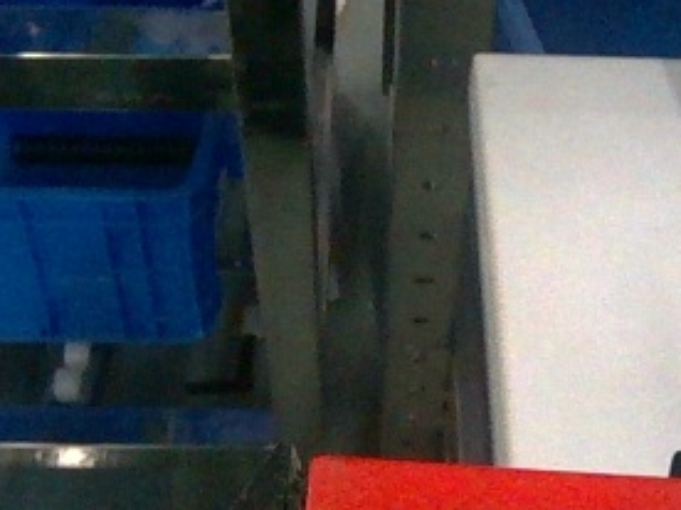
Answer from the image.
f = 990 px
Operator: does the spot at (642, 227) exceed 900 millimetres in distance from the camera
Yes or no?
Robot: no
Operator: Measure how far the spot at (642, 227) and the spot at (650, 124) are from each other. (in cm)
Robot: 5.9 centimetres
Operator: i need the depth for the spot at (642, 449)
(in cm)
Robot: 30.5 centimetres
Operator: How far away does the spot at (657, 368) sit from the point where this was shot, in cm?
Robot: 32.6 centimetres
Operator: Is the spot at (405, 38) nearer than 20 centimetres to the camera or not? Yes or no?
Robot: no
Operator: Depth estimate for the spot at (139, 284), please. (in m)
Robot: 0.847 metres
